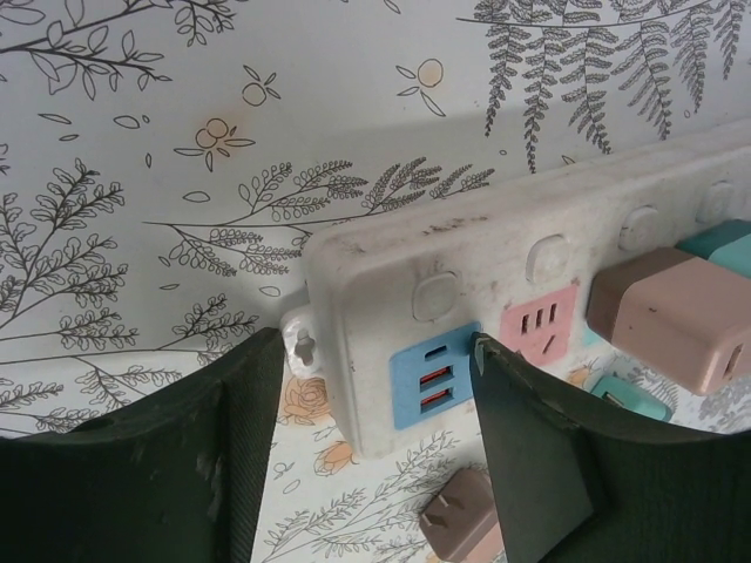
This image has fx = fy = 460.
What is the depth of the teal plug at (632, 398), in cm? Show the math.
True size ≈ 4.7 cm
Endpoints: (598, 381), (670, 418)
Apparent size = √((670 − 598)² + (418 − 381)²) = 81 px
Depth = focal length × true size / apparent size = 460 × 4.7 / 81 = 26.7 cm
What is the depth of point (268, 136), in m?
0.123
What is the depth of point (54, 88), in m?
0.099
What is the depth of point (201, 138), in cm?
11.6
